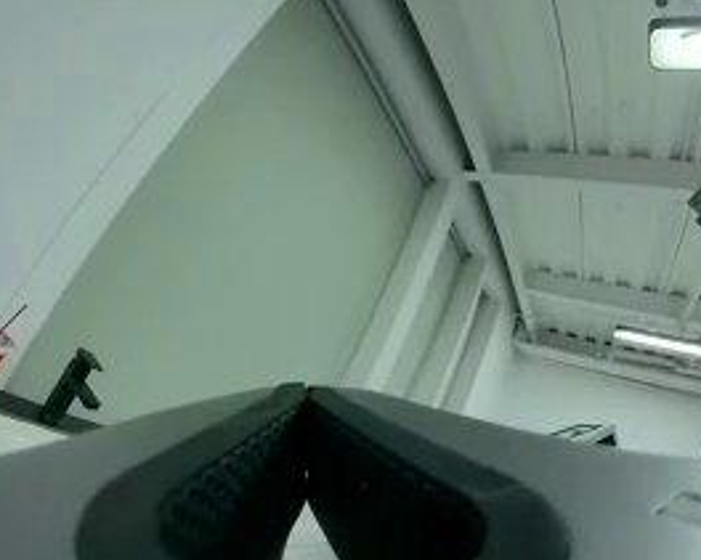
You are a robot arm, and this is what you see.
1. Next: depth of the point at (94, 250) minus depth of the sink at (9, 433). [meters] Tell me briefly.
About 0.36 m further away.
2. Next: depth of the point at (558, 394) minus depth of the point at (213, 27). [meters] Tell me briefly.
About 3.70 m further away.
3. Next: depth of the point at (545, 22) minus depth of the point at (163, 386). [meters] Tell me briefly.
About 0.20 m further away.
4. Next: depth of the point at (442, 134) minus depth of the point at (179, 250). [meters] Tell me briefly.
About 0.89 m further away.
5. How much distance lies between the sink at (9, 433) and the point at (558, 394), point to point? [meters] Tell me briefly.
Looks like 5.23 m.
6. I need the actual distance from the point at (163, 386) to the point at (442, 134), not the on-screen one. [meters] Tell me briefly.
Somewhere around 1.82 m.
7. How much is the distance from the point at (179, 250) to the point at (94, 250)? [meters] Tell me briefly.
About 0.28 m.
